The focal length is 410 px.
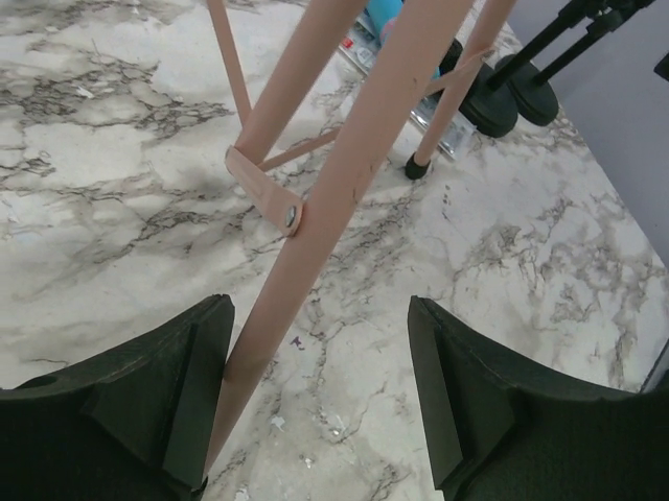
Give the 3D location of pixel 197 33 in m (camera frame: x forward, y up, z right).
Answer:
(0.304, 0.166, -0.106)

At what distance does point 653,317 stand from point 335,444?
48.1cm

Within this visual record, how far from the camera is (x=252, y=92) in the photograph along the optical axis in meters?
0.309

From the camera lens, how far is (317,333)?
0.257 meters

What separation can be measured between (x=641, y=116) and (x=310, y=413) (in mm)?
635

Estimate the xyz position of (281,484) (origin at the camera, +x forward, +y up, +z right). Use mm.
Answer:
(212, -120, -29)

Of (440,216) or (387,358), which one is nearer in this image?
(387,358)

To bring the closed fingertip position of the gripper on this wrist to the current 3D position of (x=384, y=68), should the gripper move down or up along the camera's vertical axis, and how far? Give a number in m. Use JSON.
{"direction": "up", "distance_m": 0.062}

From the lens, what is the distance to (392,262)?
31.4cm

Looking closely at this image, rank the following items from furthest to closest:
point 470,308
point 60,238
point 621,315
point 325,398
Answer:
point 621,315
point 470,308
point 325,398
point 60,238

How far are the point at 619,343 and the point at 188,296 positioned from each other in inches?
17.67

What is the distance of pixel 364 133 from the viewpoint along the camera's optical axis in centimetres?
9.8

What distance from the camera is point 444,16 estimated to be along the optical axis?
3.47 inches

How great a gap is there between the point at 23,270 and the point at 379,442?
0.213 m

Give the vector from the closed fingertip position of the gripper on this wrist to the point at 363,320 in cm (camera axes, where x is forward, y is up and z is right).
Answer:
(13.0, -2.6, 2.4)

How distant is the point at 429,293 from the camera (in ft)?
1.053

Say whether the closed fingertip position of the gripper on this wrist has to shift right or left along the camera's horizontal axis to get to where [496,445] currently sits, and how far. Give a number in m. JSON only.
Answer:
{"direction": "right", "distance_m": 0.034}

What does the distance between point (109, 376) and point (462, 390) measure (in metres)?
0.071

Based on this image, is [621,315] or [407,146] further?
[621,315]

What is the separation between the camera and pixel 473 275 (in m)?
0.358

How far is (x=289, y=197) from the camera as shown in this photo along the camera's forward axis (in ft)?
0.378

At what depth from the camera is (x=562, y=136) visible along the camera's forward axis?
581mm

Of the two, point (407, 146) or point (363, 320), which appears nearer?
point (363, 320)

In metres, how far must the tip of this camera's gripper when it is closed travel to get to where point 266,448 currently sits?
0.111

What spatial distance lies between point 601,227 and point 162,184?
0.532 metres

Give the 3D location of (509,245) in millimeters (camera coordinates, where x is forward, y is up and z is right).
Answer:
(404, 10, 170)

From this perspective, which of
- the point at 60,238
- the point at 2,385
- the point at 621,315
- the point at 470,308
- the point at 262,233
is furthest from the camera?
the point at 621,315
